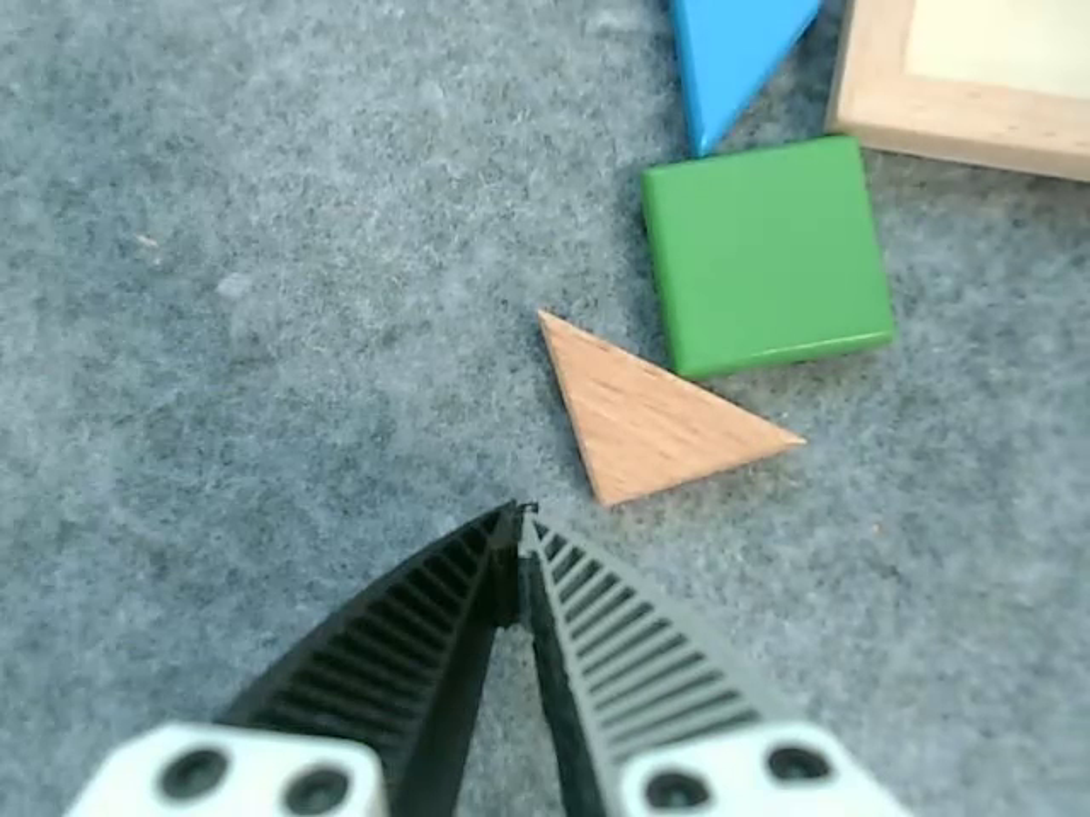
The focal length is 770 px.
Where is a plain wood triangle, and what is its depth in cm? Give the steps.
Location: (648, 417)
Edge pixels: (607, 505), (671, 375)
Size in pixels = sqrt((671 - 607)**2 + (505 - 375)**2) = 145 px
Physical size ~ 2.4 cm
Distance from the camera = focal length * physical size / size in pixels = 770 * 2.4 / 145 = 12.7 cm
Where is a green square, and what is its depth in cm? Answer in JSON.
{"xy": [765, 254], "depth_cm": 12.6}
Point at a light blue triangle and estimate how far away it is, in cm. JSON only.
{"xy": [731, 51], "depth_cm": 12.9}
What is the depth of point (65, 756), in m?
0.137
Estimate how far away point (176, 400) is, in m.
0.140
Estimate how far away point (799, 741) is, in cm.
7.5
